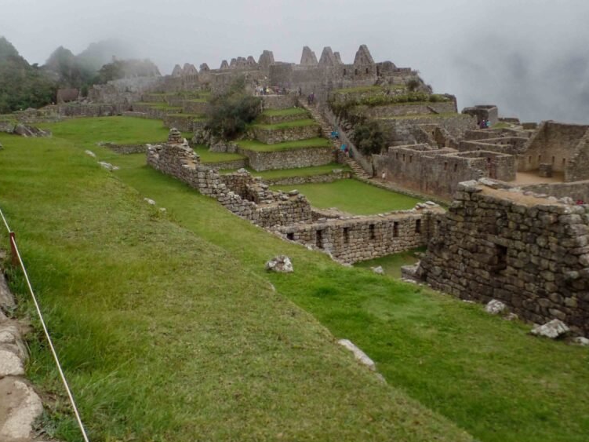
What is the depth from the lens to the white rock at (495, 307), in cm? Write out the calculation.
Edges: (484, 307), (506, 307)
Actual span across the line of sight ≈ 31.8 cm
Apparent span = 506 - 484 = 22 px
Focal length ≈ 500 px
Depth = focal length × actual span / apparent span = 500 × 31.8 / 22 = 722.7 cm
